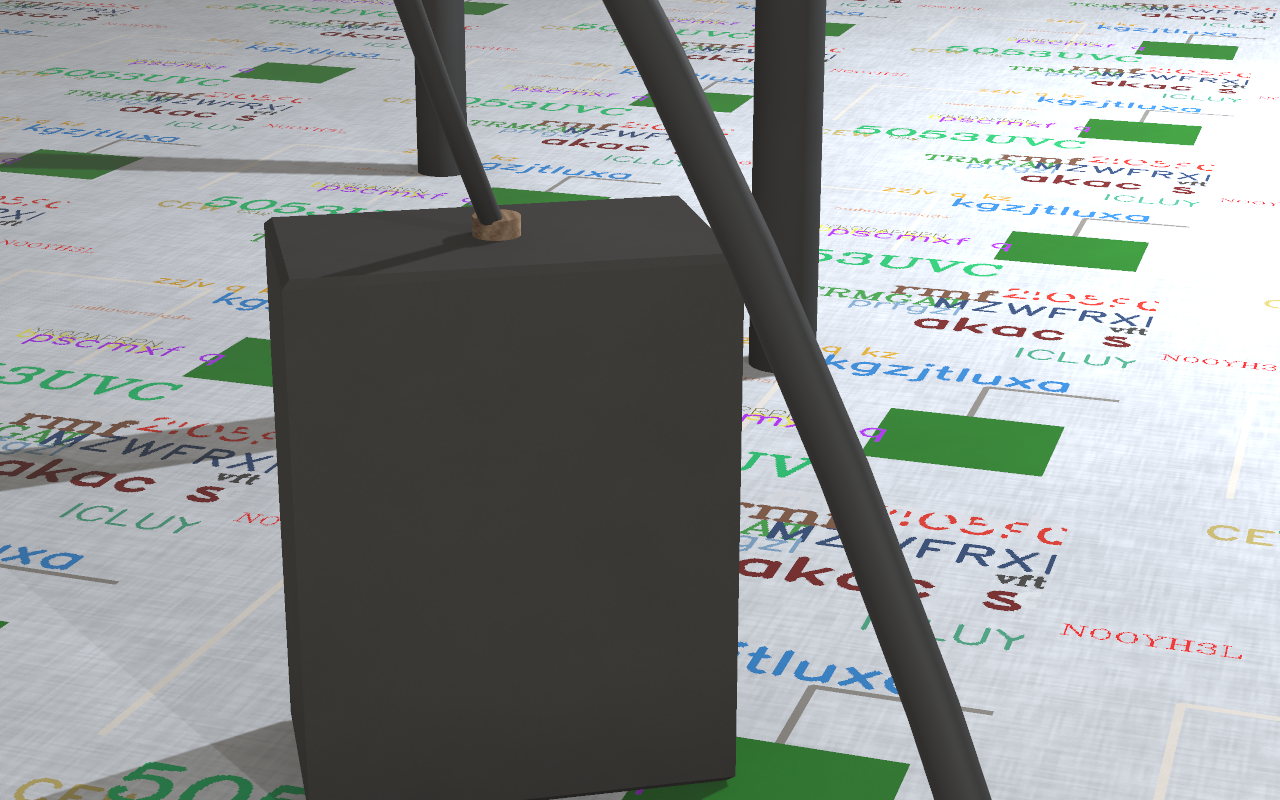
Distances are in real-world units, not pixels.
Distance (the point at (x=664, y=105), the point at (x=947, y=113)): 46 in
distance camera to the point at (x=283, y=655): 27 in
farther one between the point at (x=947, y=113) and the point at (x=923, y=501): the point at (x=947, y=113)
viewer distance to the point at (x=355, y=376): 21 in
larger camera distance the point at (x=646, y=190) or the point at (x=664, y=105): the point at (x=646, y=190)
